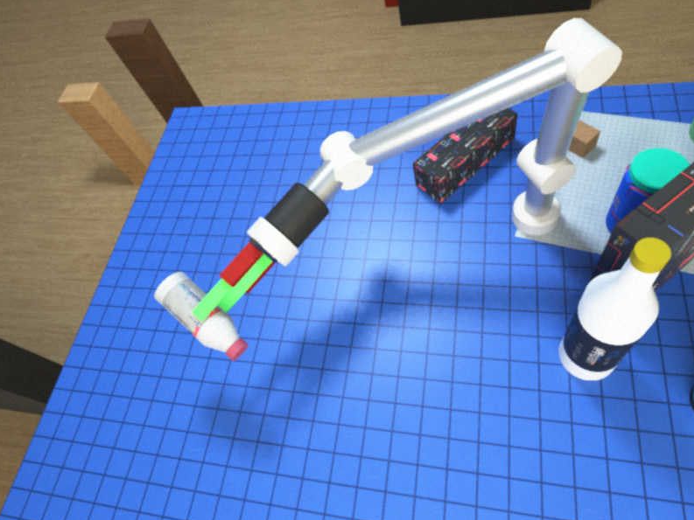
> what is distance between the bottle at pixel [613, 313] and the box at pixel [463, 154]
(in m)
0.413 meters
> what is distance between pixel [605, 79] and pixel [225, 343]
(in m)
0.566 meters
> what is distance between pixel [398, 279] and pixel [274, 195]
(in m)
0.322 meters
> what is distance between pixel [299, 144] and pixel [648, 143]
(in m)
0.653 meters
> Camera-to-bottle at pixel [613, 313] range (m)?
0.532 meters
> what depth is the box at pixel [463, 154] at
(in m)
0.857 meters
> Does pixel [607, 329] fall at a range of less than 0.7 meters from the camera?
yes
